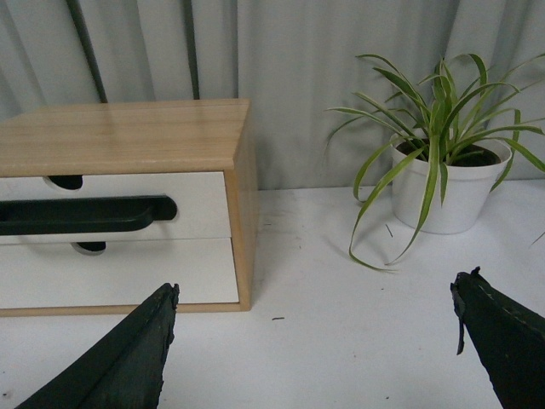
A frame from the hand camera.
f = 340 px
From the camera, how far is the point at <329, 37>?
~55.7 cm
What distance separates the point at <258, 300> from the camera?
~45.9 cm
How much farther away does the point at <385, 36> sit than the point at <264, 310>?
~11.4 cm
